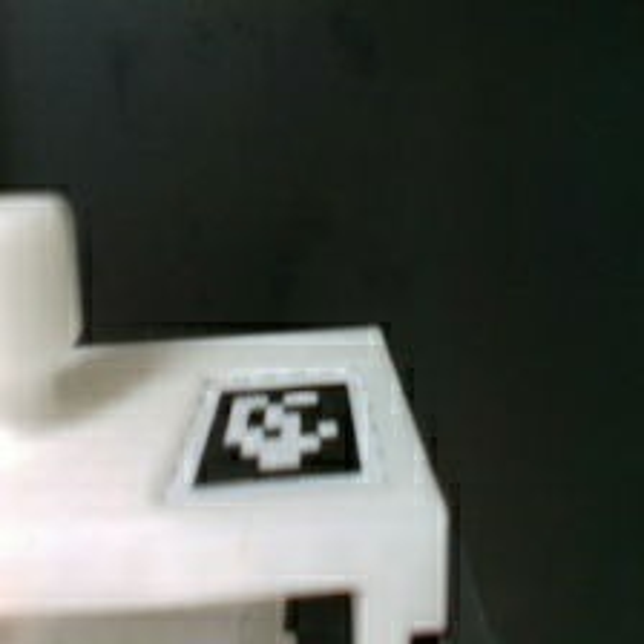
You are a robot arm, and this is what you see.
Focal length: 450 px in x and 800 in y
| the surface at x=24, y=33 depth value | 121 mm |
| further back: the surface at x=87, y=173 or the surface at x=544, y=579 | the surface at x=544, y=579 |
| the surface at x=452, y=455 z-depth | 149 mm |
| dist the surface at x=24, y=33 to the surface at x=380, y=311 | 108 mm |
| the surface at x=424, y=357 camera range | 143 mm |
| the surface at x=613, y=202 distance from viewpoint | 141 mm |
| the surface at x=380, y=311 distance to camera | 140 mm |
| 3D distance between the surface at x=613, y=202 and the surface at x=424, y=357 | 64 mm |
